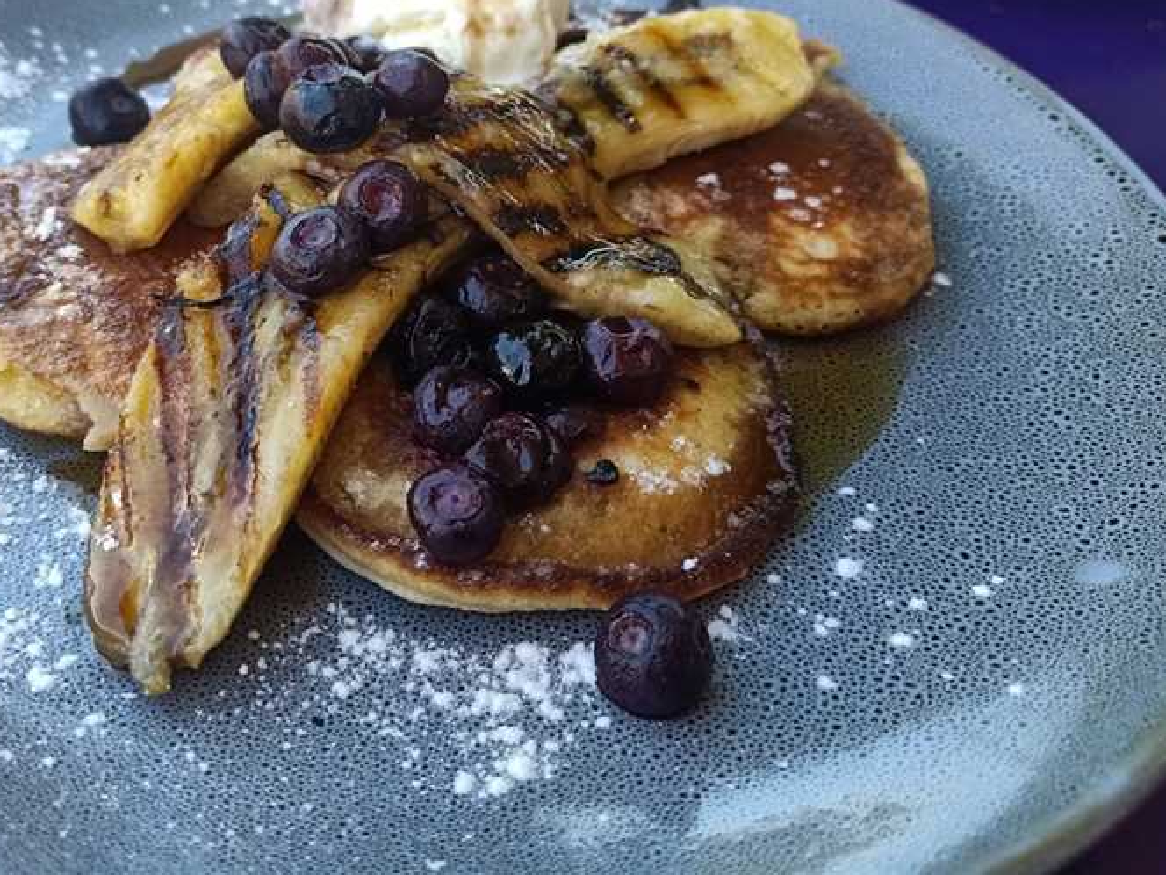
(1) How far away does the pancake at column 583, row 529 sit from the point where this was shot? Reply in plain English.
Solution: The depth is 14.1 in.
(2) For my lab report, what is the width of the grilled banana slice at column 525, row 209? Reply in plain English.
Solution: 1.0 in wide.
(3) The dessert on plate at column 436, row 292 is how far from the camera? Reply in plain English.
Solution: Roughly 15.0 in from the viewpoint.
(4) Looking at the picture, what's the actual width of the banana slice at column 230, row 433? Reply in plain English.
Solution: 1.3 in or so.
